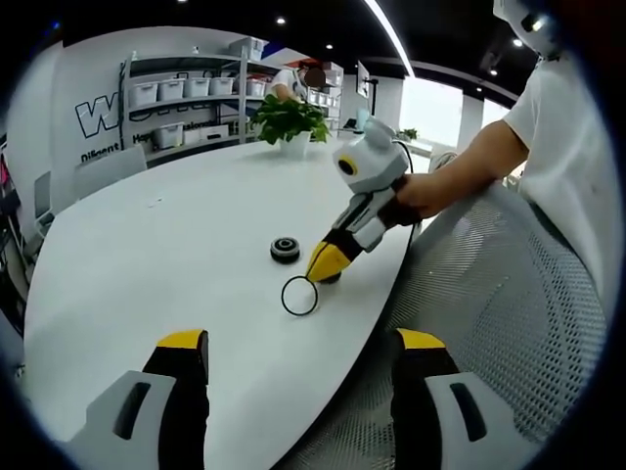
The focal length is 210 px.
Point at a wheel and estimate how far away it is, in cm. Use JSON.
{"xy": [285, 250], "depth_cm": 29.0}
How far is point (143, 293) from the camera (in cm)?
21.1
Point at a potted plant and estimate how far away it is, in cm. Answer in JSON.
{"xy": [289, 121], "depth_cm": 79.6}
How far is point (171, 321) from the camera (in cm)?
18.9
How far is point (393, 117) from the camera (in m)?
4.569
